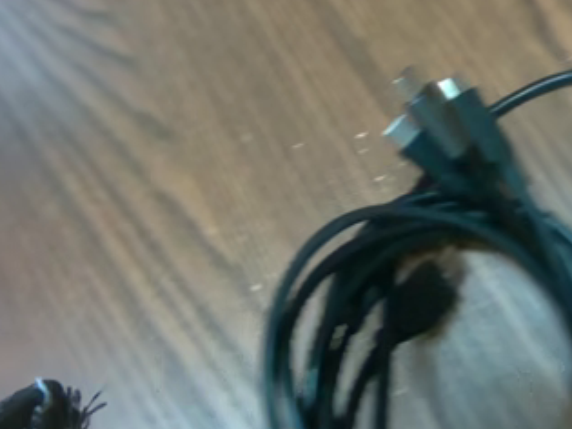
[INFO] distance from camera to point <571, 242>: 7.3 inches
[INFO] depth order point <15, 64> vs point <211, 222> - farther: point <15, 64>
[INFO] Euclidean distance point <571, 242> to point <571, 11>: 3.7 inches
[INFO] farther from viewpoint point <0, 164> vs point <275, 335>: point <0, 164>
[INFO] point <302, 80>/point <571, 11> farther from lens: point <302, 80>
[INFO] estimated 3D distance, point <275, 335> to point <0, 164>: 7.0 inches
